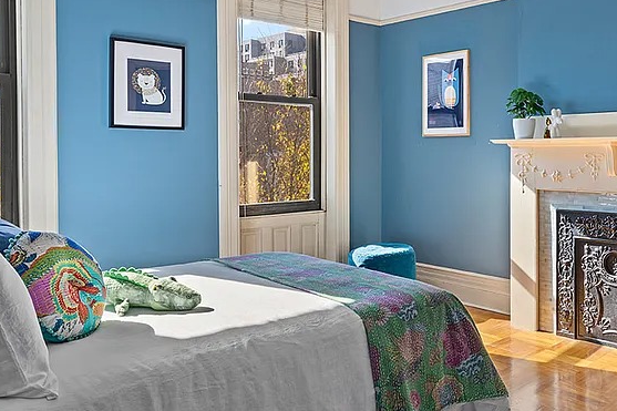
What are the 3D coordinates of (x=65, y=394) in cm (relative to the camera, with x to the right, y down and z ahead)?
(-58, 46, 178)

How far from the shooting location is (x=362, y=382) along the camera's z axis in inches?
88.3

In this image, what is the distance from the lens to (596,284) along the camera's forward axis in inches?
142

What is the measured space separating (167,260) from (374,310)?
224 cm

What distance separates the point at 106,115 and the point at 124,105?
117 millimetres

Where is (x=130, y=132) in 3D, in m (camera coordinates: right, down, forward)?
(-1.04, -0.46, 4.13)

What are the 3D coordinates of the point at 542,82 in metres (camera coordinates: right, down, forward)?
(1.51, -0.80, 3.86)

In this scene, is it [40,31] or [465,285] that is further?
[465,285]

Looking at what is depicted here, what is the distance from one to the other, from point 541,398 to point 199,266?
5.71ft

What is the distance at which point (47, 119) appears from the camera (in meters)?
3.84

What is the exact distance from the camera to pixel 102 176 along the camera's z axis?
160 inches

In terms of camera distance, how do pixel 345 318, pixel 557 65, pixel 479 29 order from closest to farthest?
pixel 345 318
pixel 557 65
pixel 479 29

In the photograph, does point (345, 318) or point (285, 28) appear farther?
point (285, 28)

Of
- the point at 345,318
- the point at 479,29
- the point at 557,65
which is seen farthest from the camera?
the point at 479,29

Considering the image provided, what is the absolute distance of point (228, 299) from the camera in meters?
2.58

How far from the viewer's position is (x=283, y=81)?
488 centimetres

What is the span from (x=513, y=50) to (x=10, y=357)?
3.53m

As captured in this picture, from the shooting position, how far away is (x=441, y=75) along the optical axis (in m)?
4.70

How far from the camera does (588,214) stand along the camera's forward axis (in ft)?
11.9

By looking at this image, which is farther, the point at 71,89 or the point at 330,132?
the point at 330,132

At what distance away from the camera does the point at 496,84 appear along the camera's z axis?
431 cm

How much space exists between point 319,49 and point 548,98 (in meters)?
1.93

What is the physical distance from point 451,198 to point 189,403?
3.21 meters
